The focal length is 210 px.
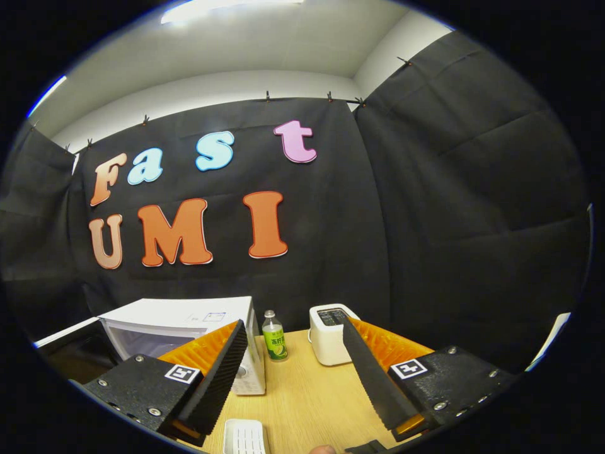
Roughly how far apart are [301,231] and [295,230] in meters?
0.028

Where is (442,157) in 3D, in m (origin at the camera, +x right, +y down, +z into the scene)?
(0.583, -0.324, 0.644)

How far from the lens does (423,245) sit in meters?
0.770

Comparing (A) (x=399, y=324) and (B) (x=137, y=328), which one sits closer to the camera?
(B) (x=137, y=328)

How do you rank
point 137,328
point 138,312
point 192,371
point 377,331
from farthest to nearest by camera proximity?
point 138,312
point 137,328
point 377,331
point 192,371

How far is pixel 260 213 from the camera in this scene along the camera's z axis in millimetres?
865

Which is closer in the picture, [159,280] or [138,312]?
[138,312]

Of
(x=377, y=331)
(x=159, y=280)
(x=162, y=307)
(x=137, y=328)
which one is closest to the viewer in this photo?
(x=377, y=331)

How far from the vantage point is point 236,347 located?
11.1 cm

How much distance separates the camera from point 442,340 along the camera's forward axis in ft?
1.859

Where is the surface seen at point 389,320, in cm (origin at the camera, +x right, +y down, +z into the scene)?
(48.0, 56.1, 91.4)

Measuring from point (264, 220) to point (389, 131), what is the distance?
87.5cm

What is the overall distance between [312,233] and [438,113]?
0.871 metres

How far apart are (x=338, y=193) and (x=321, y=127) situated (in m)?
0.465

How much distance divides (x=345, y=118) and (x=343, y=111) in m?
0.082

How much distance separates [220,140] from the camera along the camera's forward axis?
88.1 cm

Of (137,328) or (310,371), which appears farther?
(310,371)

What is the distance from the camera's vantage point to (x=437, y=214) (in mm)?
702

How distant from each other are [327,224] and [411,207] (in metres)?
0.413

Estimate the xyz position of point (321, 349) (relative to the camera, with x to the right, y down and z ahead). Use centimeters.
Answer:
(5.8, 37.6, 45.5)

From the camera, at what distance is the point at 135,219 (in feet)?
2.463

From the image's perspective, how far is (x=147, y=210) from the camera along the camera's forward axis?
29.91 inches

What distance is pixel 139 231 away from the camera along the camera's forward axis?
752mm
